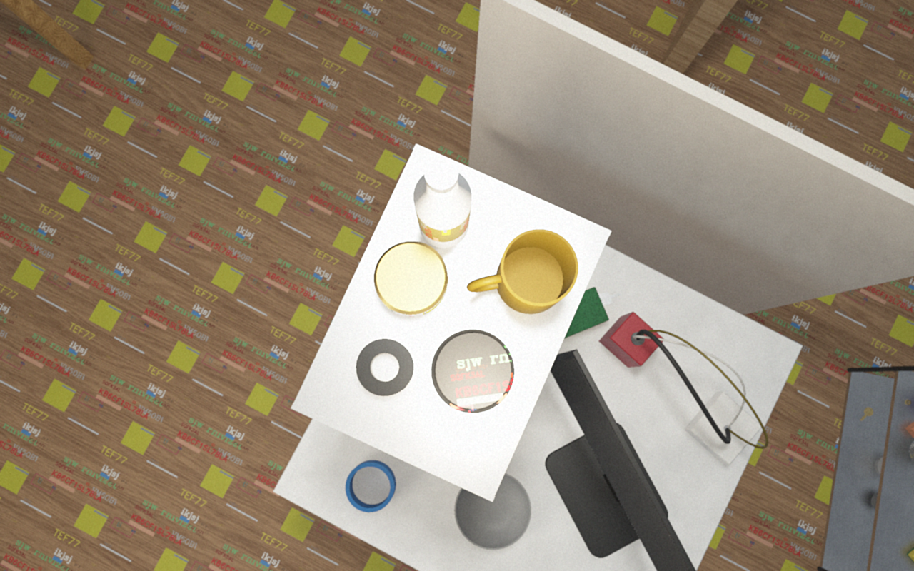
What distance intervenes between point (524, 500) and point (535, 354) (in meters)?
0.679

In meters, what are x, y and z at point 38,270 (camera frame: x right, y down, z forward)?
(-1.263, -0.044, 2.443)

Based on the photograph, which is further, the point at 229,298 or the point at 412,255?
the point at 229,298

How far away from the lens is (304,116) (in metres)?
2.504

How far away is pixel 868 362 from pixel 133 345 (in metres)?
2.200

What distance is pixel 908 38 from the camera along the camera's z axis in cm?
254.5

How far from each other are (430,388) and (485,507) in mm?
693

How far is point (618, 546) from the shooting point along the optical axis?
1538mm

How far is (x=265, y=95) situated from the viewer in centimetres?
251.1

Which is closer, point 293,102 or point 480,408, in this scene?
point 480,408

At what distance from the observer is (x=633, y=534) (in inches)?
60.66

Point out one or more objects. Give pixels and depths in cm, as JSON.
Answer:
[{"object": "bowl", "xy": [495, 516], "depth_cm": 154.9}]

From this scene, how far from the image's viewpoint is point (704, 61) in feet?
8.307

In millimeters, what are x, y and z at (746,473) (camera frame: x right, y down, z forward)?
(852, 554, 2385)

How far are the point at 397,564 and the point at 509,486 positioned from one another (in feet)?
3.109

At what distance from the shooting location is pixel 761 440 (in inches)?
94.33

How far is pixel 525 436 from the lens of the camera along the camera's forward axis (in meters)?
1.571

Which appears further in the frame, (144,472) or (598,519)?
(144,472)
